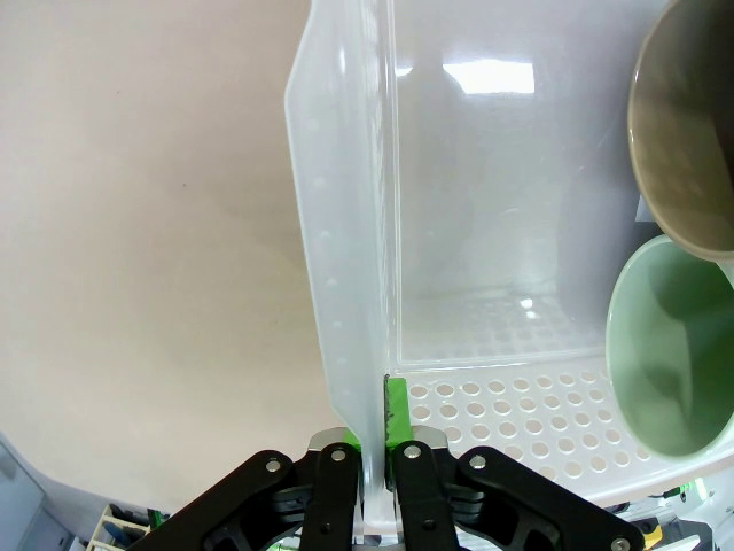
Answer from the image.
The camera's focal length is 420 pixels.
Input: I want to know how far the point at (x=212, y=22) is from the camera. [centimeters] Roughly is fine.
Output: Around 13 cm.
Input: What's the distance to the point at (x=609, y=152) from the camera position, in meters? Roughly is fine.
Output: Around 0.15 m.
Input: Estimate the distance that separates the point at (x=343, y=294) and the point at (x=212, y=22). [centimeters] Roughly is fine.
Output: 12 cm
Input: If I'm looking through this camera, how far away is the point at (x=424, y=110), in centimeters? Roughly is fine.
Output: I'd estimate 15 cm.
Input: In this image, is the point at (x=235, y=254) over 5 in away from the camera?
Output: Yes
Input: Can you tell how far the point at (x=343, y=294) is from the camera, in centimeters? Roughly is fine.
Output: Around 9 cm.
